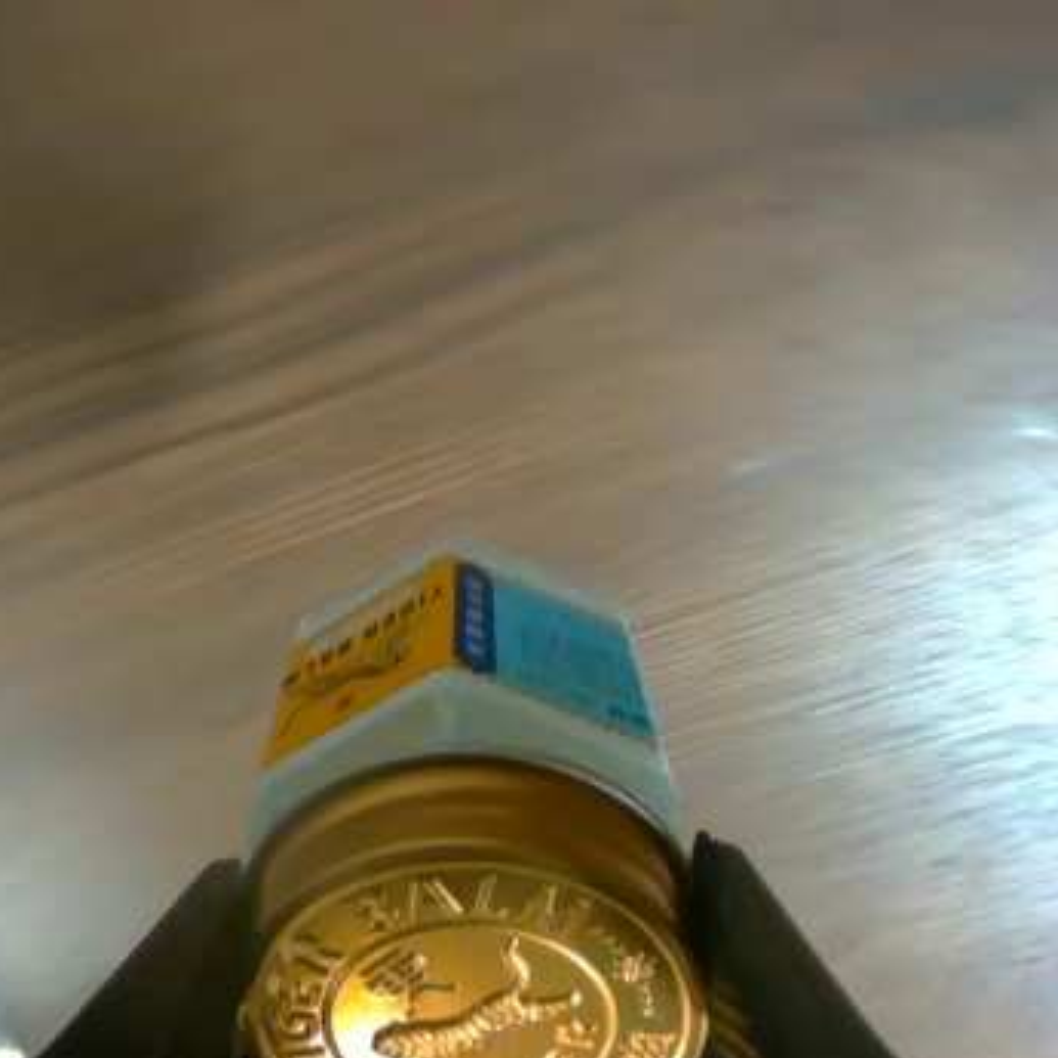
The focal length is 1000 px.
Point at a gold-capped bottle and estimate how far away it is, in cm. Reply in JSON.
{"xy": [473, 976], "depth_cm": 7.6}
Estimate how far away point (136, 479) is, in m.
0.22
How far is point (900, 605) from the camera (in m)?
0.22
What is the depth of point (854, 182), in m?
0.19
